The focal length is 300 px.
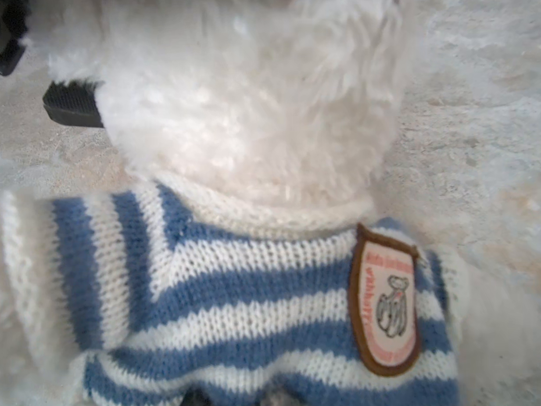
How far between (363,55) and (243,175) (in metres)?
0.038

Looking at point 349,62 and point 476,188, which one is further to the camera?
point 476,188

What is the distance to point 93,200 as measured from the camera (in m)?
0.066

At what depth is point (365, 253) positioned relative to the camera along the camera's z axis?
0.084 m

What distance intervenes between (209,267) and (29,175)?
0.256 meters

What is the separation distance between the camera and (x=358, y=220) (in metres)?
0.088

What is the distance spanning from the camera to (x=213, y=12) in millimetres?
70

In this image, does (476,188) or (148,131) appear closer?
(148,131)

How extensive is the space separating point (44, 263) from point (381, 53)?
0.289ft

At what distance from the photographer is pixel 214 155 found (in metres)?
0.076

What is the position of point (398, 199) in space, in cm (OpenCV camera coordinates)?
(7.1, 0.0, 18.4)

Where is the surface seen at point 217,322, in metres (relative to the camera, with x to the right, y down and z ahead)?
(-0.013, 0.027, 0.067)

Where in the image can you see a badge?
(385, 304)

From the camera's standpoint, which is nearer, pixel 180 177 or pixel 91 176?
pixel 180 177

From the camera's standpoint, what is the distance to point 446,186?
0.185 m

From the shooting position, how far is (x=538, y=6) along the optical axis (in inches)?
9.62

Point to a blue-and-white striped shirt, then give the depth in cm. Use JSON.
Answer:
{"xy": [231, 289], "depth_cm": 6.8}

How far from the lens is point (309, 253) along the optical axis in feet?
0.250

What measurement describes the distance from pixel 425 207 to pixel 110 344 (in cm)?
17.1
